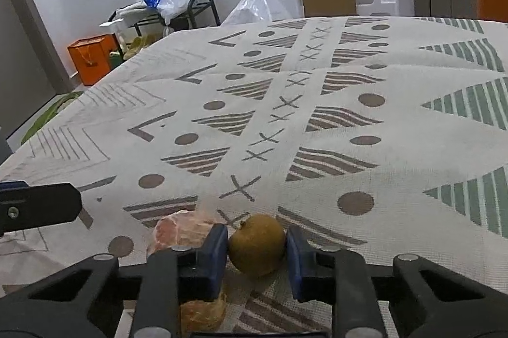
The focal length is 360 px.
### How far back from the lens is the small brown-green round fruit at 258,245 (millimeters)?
134

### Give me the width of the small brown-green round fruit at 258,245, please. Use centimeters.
2.1

